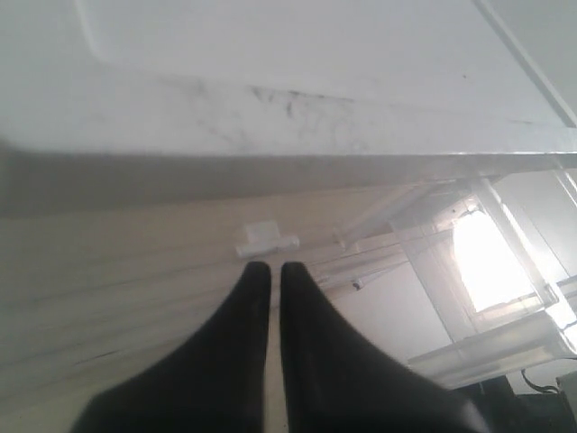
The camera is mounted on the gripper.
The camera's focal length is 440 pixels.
range delta the spot at 435,344 minus the spot at 489,65 = 8 inches
the spot at 216,191 depth (from camera) = 3 inches
sensor-to-spot at 315,345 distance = 3 inches
range to the spot at 187,202 = 3 inches
